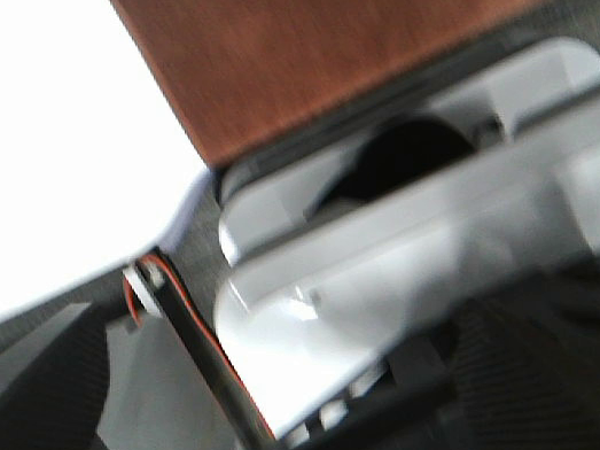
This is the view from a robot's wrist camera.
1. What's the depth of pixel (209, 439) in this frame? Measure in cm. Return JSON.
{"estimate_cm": 102.1}
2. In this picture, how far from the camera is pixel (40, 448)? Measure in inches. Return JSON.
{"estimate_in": 3.6}
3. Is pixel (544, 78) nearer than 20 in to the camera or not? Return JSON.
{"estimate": false}
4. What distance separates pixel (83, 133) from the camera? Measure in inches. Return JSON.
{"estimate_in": 10.0}
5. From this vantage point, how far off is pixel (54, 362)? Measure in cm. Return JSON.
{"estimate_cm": 9.5}
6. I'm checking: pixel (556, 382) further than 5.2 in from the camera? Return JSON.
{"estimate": false}
